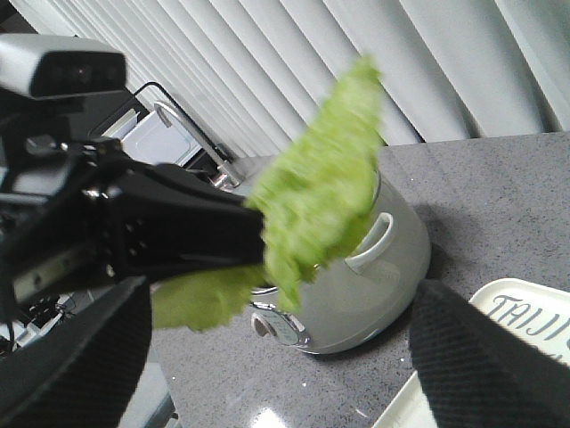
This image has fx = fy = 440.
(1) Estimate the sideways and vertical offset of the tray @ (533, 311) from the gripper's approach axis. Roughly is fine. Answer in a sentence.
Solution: Shift 24 cm right and 18 cm down.
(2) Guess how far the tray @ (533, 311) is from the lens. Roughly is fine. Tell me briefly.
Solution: Close to 42 cm.
